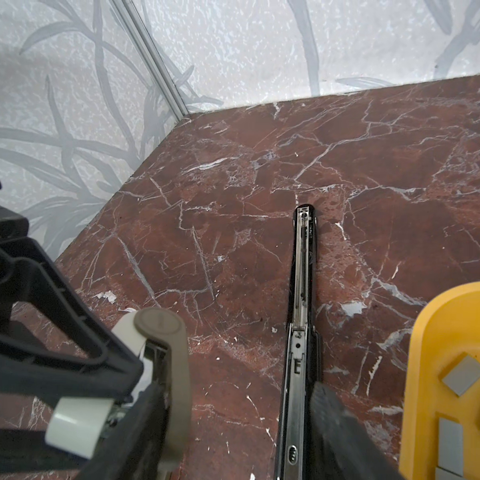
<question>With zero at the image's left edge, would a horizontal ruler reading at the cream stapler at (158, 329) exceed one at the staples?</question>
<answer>No</answer>
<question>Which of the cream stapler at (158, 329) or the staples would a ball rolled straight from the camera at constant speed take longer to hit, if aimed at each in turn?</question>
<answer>The staples</answer>
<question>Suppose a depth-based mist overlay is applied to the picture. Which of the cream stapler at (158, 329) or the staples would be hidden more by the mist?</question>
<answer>The staples</answer>
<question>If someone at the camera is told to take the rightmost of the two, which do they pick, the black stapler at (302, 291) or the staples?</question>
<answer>The staples</answer>
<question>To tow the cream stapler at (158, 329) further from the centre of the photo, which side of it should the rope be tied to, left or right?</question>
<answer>Left</answer>
